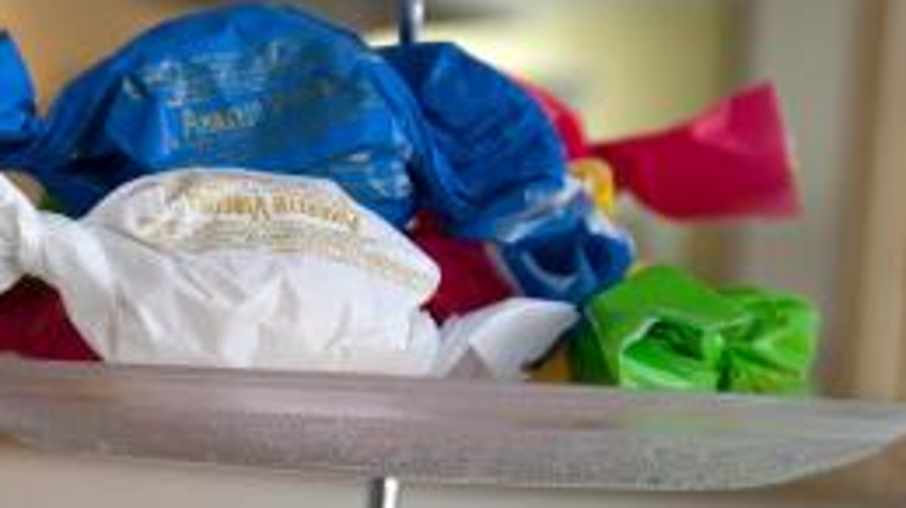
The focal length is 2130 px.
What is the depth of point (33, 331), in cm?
45.3
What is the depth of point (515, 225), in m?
0.45
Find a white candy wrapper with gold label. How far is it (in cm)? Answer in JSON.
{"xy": [152, 268], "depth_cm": 41.0}
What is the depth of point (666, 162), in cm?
54.1
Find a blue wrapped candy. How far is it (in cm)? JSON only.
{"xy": [253, 117], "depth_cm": 44.6}
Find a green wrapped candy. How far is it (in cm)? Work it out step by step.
Pixel: (694, 338)
Opposite edges: (578, 331), (816, 341)
Size in pixels = sqrt((816 - 578)^2 + (341 - 331)^2) = 238 px
True size: about 4.8 cm
Distance from the camera = focal length * true size / size in pixels = 2130 * 4.8 / 238 = 43.0 cm
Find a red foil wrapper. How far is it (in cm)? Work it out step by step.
Pixel: (697, 159)
Opposite edges: (564, 141), (792, 169)
Size in pixels = sqrt((792 - 564)^2 + (169 - 141)^2) = 230 px
True size: about 5.7 cm
Distance from the camera = focal length * true size / size in pixels = 2130 * 5.7 / 230 = 52.8 cm
